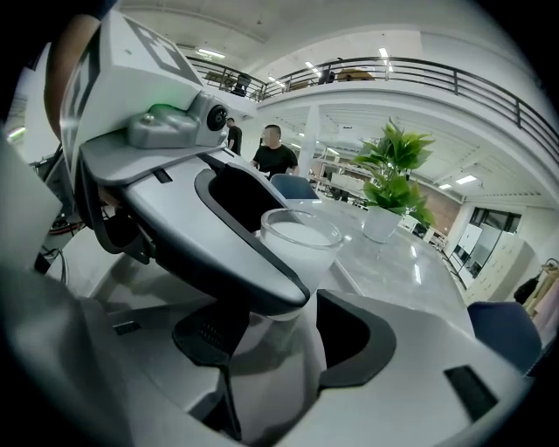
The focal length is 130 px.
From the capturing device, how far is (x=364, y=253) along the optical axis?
26.4 cm

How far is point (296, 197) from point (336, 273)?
0.555 metres

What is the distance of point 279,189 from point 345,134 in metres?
2.304

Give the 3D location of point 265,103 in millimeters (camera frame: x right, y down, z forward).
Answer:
(-437, -3540, 3039)

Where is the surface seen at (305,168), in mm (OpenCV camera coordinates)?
(550, -1261, 2802)

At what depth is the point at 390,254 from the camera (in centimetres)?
28.4

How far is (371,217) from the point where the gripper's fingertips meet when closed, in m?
0.348

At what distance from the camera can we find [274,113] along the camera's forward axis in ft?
10.537

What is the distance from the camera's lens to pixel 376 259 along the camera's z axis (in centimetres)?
24.9

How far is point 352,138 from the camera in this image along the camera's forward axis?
191.2cm

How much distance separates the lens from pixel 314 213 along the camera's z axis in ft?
1.482

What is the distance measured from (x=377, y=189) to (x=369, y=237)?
0.141 meters

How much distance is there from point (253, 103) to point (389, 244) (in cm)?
506.9

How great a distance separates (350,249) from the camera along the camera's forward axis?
0.882 ft

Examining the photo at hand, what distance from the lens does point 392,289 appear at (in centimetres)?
17.0

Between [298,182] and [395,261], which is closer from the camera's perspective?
[395,261]

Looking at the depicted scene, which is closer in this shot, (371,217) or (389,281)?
(389,281)

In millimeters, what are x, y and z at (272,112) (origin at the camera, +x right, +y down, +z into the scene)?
(-254, -3233, 3116)

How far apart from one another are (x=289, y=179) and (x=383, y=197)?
49.6cm

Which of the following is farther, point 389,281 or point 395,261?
point 395,261

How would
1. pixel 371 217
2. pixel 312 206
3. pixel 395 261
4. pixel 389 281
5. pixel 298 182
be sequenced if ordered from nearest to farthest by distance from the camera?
pixel 389 281 < pixel 395 261 < pixel 371 217 < pixel 312 206 < pixel 298 182

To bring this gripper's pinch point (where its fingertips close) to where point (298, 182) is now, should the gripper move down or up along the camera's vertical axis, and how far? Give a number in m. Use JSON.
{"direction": "up", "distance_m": 0.285}

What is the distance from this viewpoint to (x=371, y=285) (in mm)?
175

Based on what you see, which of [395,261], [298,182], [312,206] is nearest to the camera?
[395,261]

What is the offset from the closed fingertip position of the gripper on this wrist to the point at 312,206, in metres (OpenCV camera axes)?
(0.137, -0.125, 0.424)

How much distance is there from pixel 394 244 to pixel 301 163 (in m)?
2.882
